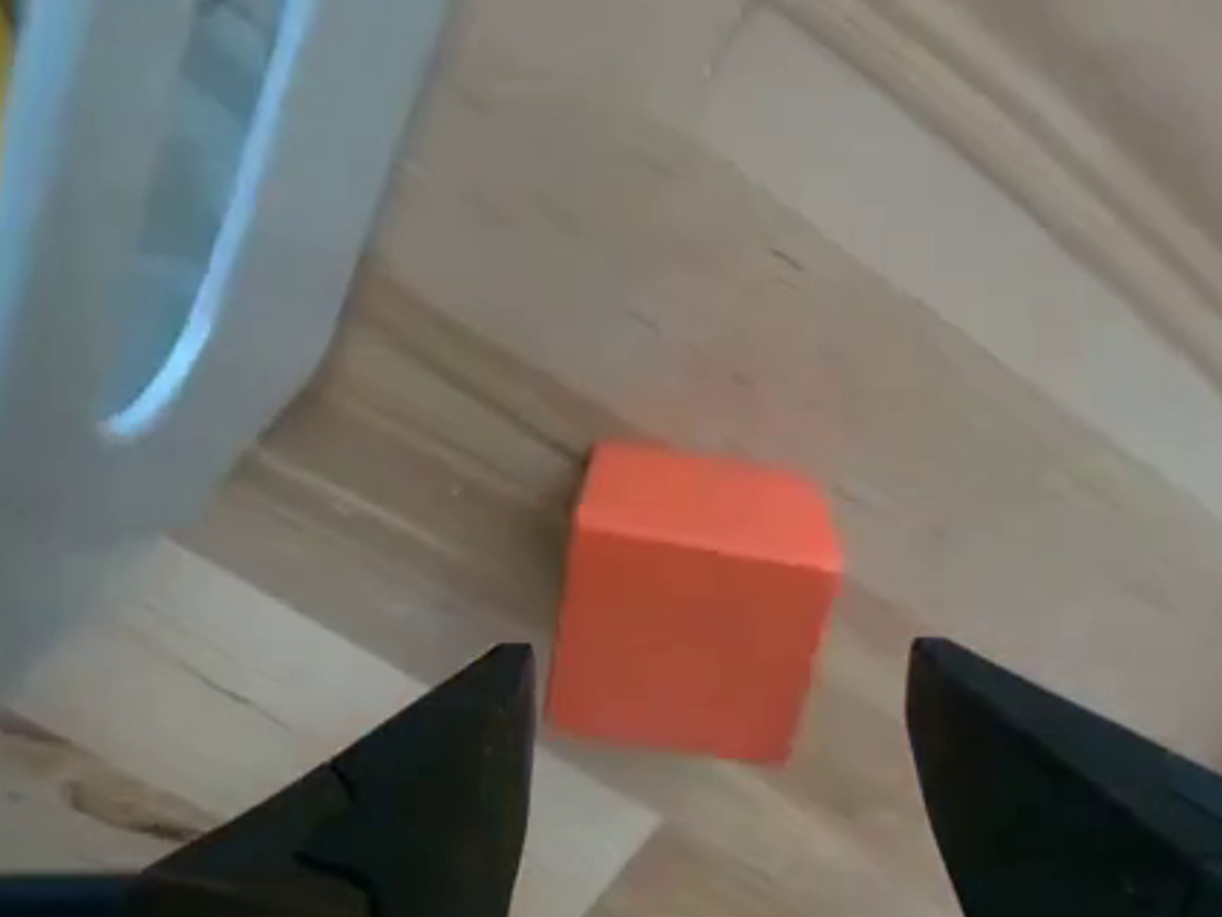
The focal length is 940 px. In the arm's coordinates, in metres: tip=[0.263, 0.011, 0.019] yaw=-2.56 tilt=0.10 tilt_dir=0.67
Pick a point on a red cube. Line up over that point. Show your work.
Red cube: at (698, 601)
Where the gripper would land: (730, 669)
Error right in the image ≈ -0.003 m
Error up in the image ≈ 0.009 m
Image right, in the arm's axes = (cos(yaw), sin(yaw)) = (cos(-2.56), sin(-2.56)) = (-0.836, -0.549)
Image up, in the arm's axes = (-sin(yaw), cos(yaw)) = (0.549, -0.836)
Move = error right · image right + error up · image up = -0.003 · (-0.836, -0.549) + 0.009 · (0.549, -0.836) = (0.007, -0.006) m
Target = tip + move = (0.263, 0.011) + (0.007, -0.006) = (0.270, 0.005) m
Length of the move = √(0.007² + (-0.006)²) = 0.009 m
Lined up already (within 0.02 m)? 0.009 < 0.02, so yes
